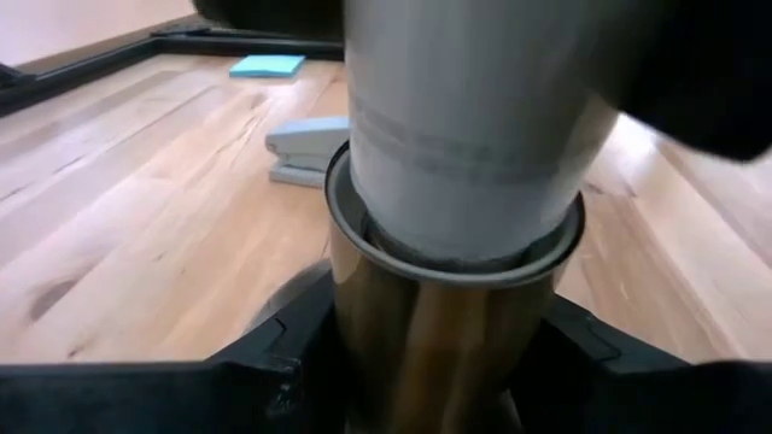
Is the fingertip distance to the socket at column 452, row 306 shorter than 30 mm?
No
